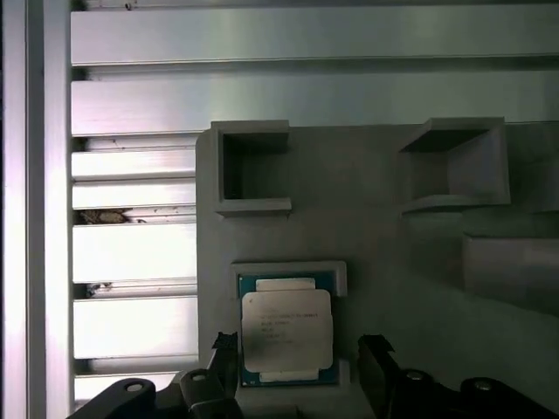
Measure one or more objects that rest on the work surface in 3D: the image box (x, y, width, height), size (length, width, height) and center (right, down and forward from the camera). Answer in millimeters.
1. gray plastic fixture: [202, 120, 90, 97]; [40, 33, 44]; [-12, -16, 165] mm
2. gray plastic fixture: [400, 118, 110, 95]; [41, 35, 41]; [80, -18, 167] mm

